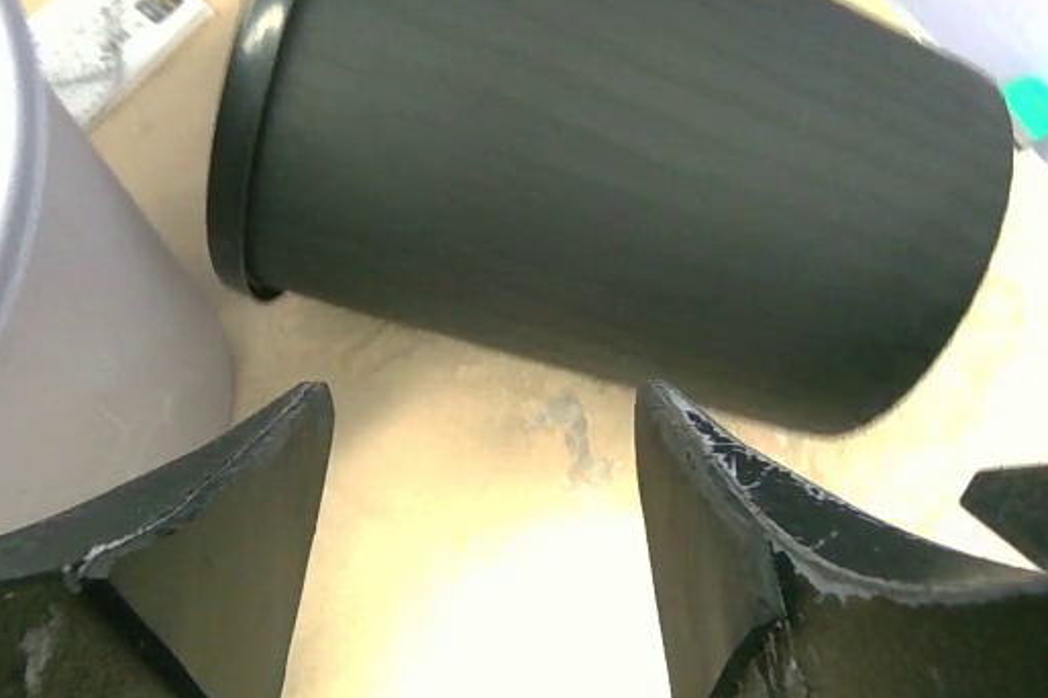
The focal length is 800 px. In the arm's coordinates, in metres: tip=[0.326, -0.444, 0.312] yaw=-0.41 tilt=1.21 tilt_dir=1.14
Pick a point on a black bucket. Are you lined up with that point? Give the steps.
Black bucket: pixel (531, 123)
Going straight down, the gripper lands at: (475, 515)
Error right in the image ≈ 0.014 m
Error up in the image ≈ 0.094 m
Image right, in the arm's axes = (cos(yaw), sin(yaw)) = (cos(-0.41), sin(-0.41)) = (0.917, -0.399)
Image up, in the arm's axes = (-sin(yaw), cos(yaw)) = (0.399, 0.917)
Move = error right × image right + error up × image up = 0.014 × (0.917, -0.399) + 0.094 × (0.399, 0.917) = (0.050, 0.081) m
New position = tip + move = (0.326, -0.444) + (0.050, 0.081) = (0.376, -0.363) m
Distance to move = √(0.050² + 0.081²) = 0.095 m
Lined up (within 0.02 m)? 0.095 ≥ 0.02, so no
